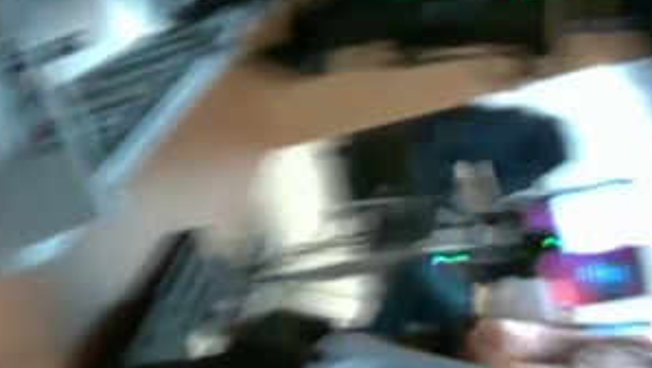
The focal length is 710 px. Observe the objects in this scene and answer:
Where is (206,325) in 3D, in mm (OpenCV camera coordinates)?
(-106, 125, 620)

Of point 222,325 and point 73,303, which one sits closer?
point 73,303

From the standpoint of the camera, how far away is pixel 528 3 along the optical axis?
0.372 meters

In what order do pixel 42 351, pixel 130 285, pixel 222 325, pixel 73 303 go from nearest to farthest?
pixel 42 351
pixel 73 303
pixel 130 285
pixel 222 325

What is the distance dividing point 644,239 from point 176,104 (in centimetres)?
277.6

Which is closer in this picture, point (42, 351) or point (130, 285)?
point (42, 351)

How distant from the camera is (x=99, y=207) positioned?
0.376 m

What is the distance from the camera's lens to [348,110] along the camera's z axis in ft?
3.100

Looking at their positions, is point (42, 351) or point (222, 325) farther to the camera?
point (222, 325)

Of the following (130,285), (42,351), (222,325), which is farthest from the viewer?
(222,325)

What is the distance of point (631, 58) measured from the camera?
360 millimetres

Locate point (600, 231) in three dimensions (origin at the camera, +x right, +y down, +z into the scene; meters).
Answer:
(1.052, 0.186, 3.056)

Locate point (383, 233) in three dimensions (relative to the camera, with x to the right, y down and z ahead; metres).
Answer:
(0.232, 0.213, 3.182)

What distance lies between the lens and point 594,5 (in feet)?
1.181

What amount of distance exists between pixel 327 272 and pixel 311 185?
50.6cm

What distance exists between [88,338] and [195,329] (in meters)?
0.129

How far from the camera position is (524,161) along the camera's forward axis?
10.324 ft

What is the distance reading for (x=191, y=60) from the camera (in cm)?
65.3

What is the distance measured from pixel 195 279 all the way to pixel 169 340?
0.268 feet

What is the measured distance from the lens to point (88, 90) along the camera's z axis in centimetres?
52.0

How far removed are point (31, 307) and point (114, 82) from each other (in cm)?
20.2

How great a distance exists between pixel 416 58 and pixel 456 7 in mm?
34

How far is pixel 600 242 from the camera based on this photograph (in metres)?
3.051
